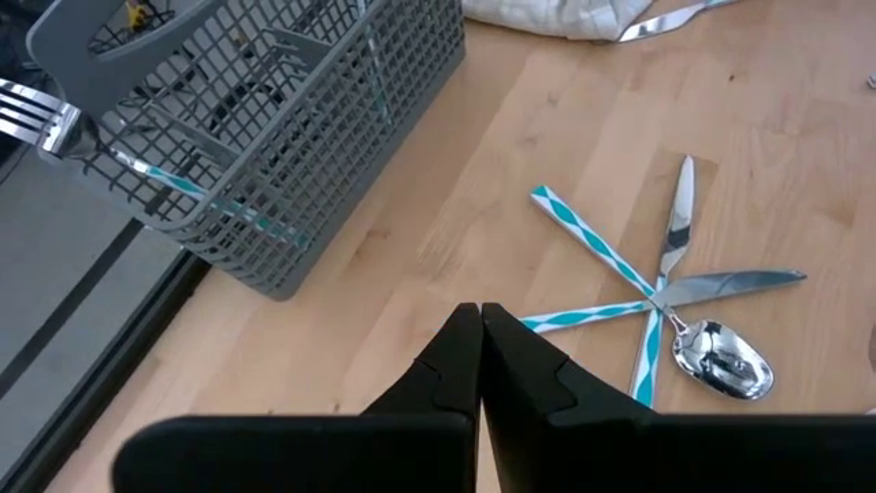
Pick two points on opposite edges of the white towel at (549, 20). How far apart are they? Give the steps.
Actual size ≈ 15.2 cm
Endpoints: (477, 20), (633, 20)
Apparent size = 633 - 477 = 156 px
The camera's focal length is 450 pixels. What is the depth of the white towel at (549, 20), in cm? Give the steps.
Distance from the camera = focal length · actual size / apparent size = 450 · 15.2 / 156 = 43.8 cm
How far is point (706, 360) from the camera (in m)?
0.277
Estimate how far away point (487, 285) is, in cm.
33.6
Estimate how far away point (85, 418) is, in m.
0.335
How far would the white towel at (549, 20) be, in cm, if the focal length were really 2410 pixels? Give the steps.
Distance from the camera = focal length · actual size / apparent size = 2410 · 15.2 / 156 = 234.8 cm
